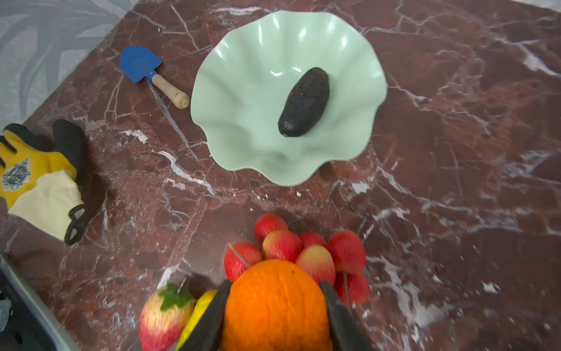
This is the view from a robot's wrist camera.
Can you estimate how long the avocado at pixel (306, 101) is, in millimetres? Approx. 87 mm.
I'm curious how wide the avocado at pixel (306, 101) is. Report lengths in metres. Approx. 0.05 m.
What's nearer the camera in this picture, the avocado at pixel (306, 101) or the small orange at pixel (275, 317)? The small orange.
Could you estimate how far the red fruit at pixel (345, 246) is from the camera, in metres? Approx. 0.19 m.
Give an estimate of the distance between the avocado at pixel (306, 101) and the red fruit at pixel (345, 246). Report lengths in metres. Approx. 0.16 m.
